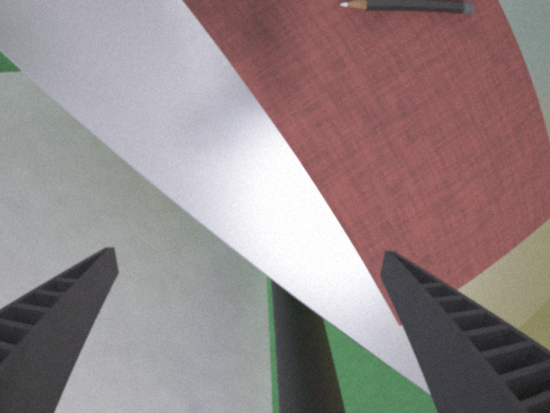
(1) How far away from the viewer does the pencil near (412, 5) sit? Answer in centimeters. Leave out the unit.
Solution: 18.9
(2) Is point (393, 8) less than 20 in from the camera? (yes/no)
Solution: Yes.
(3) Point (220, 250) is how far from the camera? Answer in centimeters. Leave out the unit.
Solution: 92.2
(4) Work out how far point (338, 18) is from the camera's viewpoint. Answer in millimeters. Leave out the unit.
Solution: 200
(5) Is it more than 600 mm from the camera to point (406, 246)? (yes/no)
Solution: No.
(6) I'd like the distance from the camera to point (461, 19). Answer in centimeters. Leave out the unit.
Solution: 20.1
